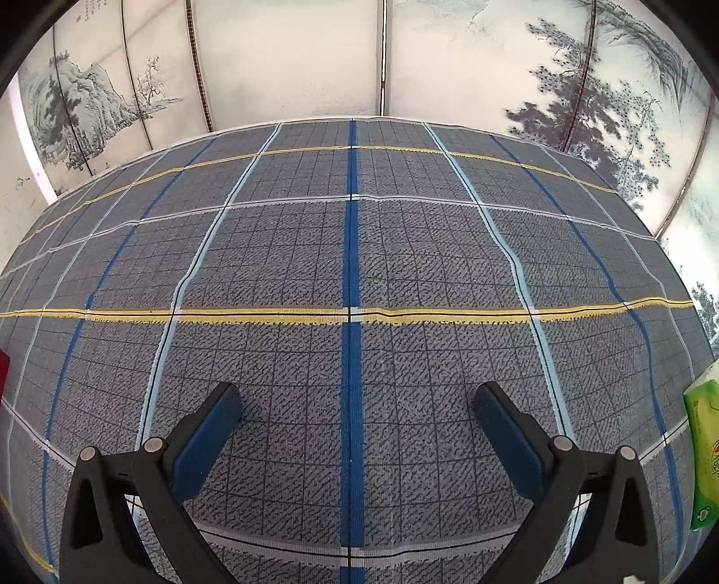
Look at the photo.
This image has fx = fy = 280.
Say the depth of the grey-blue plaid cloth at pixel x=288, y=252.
approx. 0.163 meters

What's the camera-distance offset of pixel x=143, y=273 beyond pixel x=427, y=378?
approx. 0.040 meters

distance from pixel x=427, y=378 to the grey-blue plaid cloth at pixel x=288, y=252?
approx. 0.108 meters

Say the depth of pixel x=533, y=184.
approx. 0.234 meters

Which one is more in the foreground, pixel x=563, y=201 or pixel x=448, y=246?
pixel x=448, y=246

